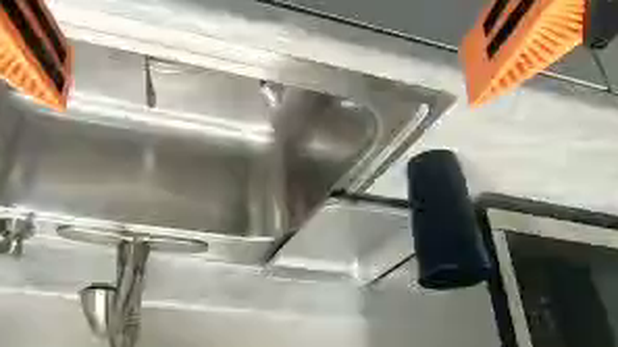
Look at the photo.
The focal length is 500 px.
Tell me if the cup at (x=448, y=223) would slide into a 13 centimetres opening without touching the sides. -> Yes
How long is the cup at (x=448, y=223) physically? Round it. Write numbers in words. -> Eighteen centimetres
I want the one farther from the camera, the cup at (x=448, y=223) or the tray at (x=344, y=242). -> The tray
